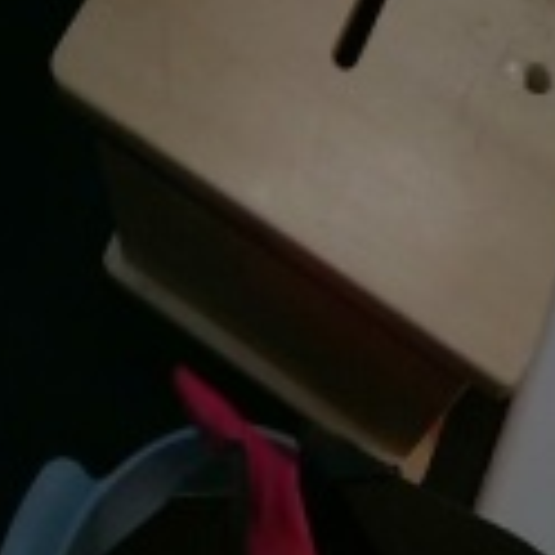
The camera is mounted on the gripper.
camera to the spot at pixel (185, 87) distance pls
Answer in cm. Reply in plain English.
It's 22.5 cm away.
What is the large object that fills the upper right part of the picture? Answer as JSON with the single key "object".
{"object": "wooden box"}
Tell which is farther away: the spot at pixel (279, 149) or the spot at pixel (525, 445). Reply in plain English.
The spot at pixel (525, 445).
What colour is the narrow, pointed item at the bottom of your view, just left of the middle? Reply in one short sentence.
It is pinkish red.
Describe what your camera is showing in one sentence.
A dim, blurry view shows a light wooden box-like object with a slot and a round hole in its top, with a pinkish-red item and a curved blue item below it and a pale surface at the right edge.
From this vantage point, how far off is the wooden box at pixel (311, 158)? Answer in cm. Reply in plain English.
I'd estimate 21.9 cm.
